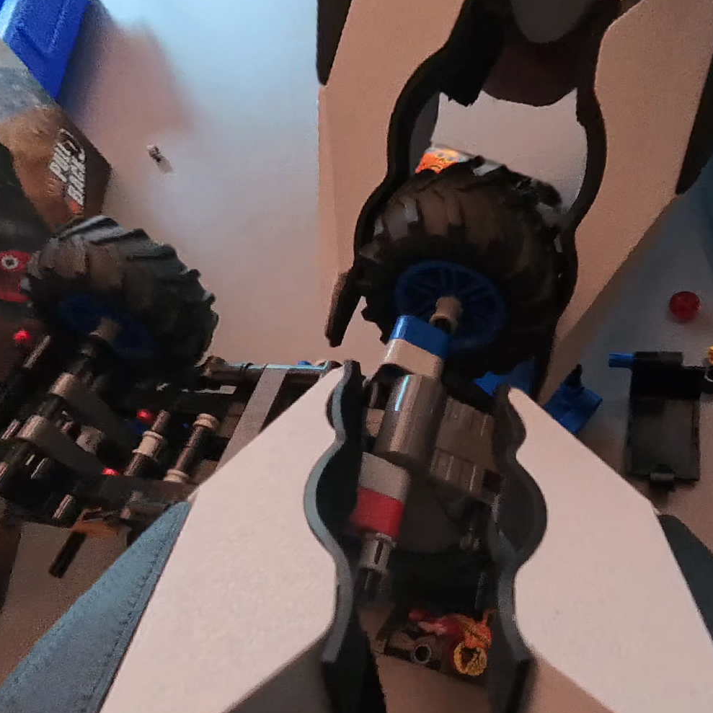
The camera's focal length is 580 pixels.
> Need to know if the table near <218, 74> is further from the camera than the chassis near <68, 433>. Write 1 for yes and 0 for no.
1
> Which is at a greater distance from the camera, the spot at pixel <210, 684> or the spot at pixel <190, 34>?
The spot at pixel <190, 34>.
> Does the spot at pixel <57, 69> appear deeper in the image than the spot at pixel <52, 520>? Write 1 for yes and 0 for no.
1
